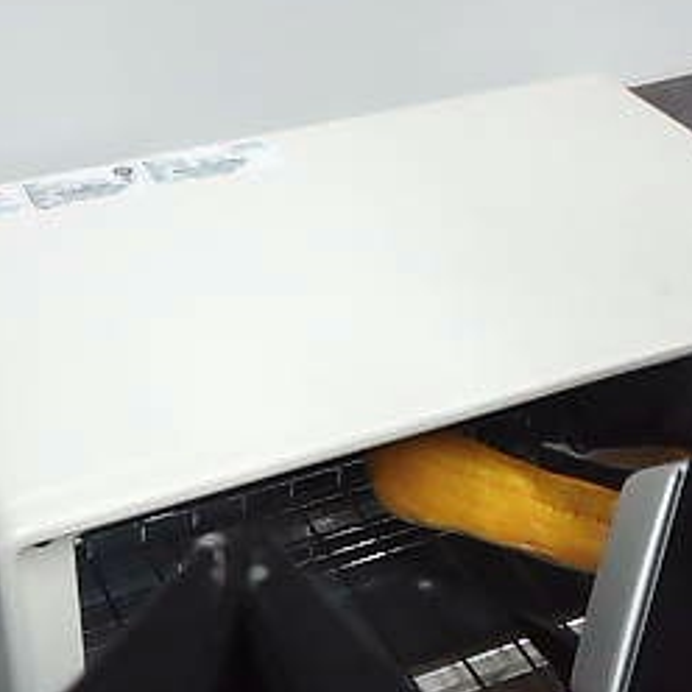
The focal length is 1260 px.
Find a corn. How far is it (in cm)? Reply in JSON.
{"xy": [512, 495], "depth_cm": 42.9}
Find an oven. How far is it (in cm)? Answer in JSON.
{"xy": [386, 266], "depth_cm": 47.9}
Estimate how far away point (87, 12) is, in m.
0.843
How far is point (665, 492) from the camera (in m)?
0.283
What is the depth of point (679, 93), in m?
1.074
